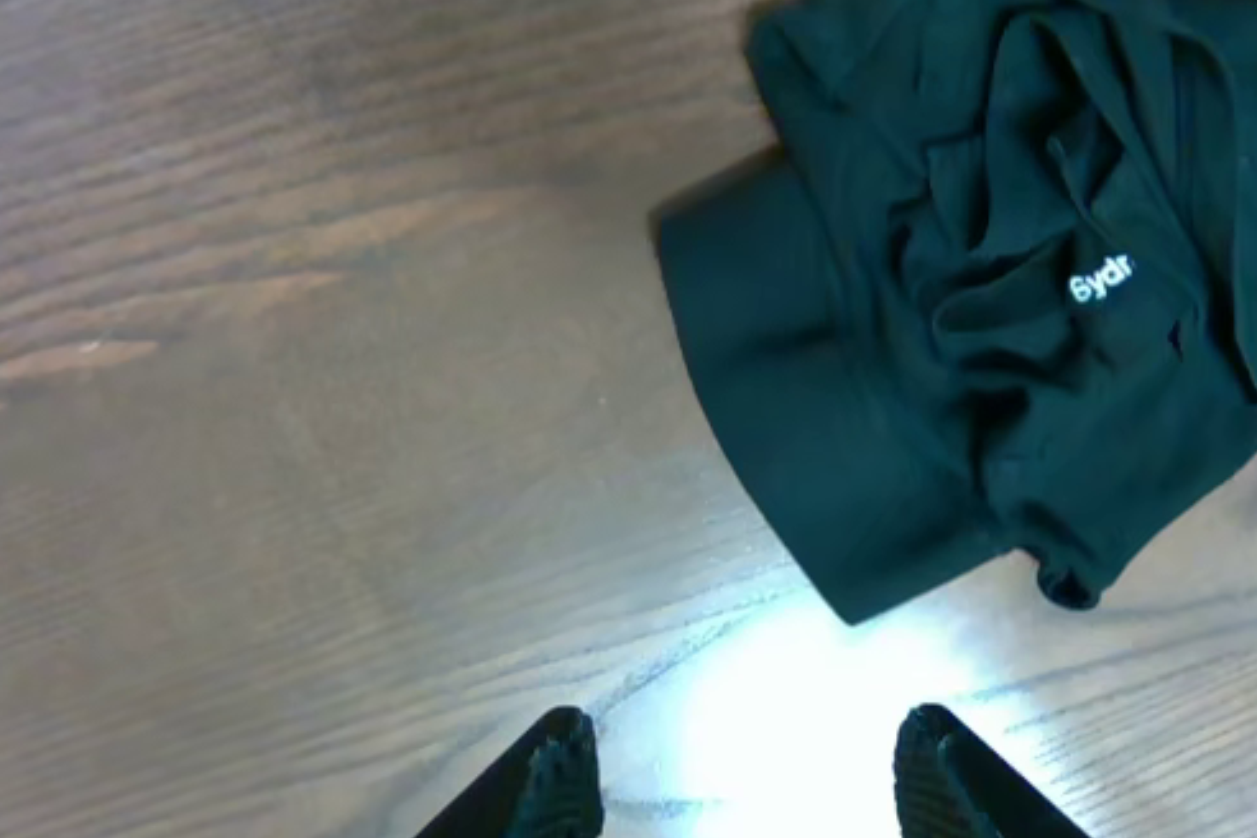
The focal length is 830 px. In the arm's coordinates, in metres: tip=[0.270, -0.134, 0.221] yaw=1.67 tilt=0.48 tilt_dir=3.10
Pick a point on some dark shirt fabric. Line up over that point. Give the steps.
Dark shirt fabric: at (1115, 210)
Spot straight below the gripper: (703, 549)
Gap right in the image ≈ 0.144 m
Gap up in the image ≈ 0.126 m
Image right, in the arm's axes = (cos(yaw), sin(yaw)) = (cos(1.67), sin(1.67)) = (-0.099, 0.995)
Image up, in the arm's axes = (-sin(yaw), cos(yaw)) = (-0.995, -0.099)
Move = gap right · image right + gap up · image up = 0.144 · (-0.099, 0.995) + 0.126 · (-0.995, -0.099) = (-0.140, 0.131) m
Goal = tip + move = (0.270, -0.134) + (-0.140, 0.131) = (0.130, -0.003) m
Length of the move = √((-0.140)² + 0.131²) = 0.192 m
Already lined up (within 0.02 m)? 0.192 ≥ 0.02, so no
